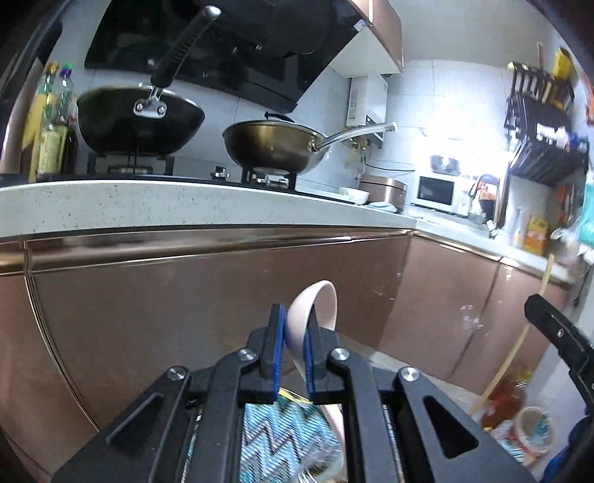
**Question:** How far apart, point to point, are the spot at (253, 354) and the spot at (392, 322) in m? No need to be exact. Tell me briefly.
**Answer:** Approximately 1.12 metres.

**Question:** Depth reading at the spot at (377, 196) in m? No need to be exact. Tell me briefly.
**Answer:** Estimated at 1.30 metres.

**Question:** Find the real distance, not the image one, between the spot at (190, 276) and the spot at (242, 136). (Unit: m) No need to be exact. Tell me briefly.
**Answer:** About 0.44 metres apart.

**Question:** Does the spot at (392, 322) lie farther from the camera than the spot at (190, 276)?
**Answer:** Yes

